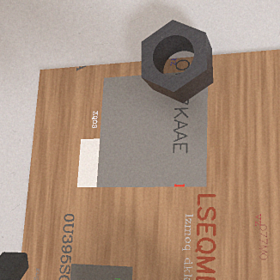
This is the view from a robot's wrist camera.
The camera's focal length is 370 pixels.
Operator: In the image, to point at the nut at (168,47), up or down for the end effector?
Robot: Up.
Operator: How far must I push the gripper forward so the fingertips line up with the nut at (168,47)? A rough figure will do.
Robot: 11 cm.
